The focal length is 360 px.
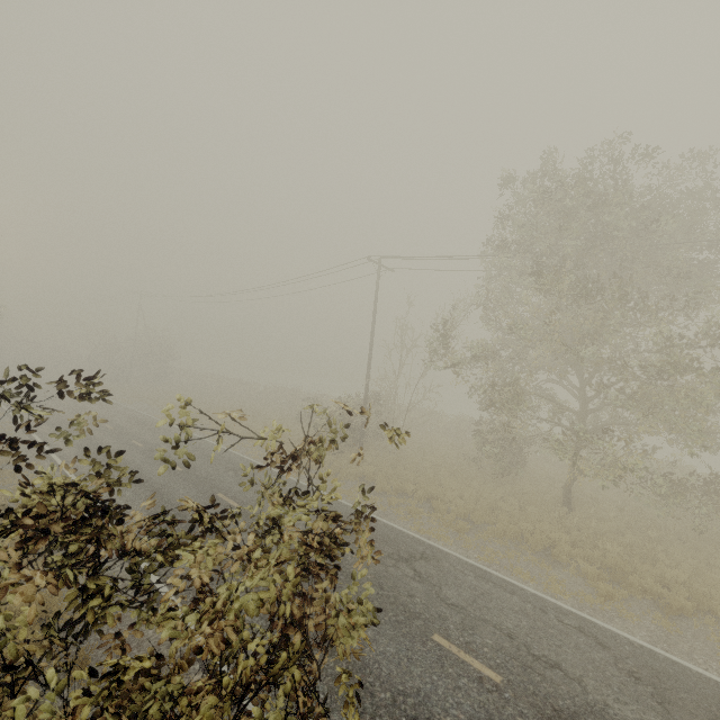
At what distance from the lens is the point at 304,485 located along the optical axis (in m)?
16.5

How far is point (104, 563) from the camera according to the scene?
3457 millimetres

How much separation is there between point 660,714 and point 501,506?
9.19 metres

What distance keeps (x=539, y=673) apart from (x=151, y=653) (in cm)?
757

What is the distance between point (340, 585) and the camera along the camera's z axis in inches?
375

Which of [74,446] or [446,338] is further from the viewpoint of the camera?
[74,446]

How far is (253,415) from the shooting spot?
30547 mm

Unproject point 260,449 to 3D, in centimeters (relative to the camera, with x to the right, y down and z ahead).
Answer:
(-611, 549, 2208)

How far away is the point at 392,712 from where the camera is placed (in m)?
6.32

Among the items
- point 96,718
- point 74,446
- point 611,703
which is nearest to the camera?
point 96,718

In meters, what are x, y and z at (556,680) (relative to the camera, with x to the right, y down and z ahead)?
(3.90, 6.35, 7.14)

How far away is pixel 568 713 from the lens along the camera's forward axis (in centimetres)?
646

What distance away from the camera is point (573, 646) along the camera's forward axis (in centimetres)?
807

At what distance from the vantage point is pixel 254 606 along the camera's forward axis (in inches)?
121

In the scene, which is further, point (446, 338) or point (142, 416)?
point (142, 416)

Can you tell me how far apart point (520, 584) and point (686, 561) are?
273 inches

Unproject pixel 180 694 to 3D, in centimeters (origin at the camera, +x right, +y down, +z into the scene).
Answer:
(-175, 327, 351)

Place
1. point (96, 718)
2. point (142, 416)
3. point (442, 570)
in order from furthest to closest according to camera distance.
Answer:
point (142, 416)
point (442, 570)
point (96, 718)

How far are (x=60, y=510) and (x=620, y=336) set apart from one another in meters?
14.3

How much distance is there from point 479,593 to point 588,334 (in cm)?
978

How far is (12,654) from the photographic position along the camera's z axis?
8.41 feet

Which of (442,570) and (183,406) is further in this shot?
(442,570)
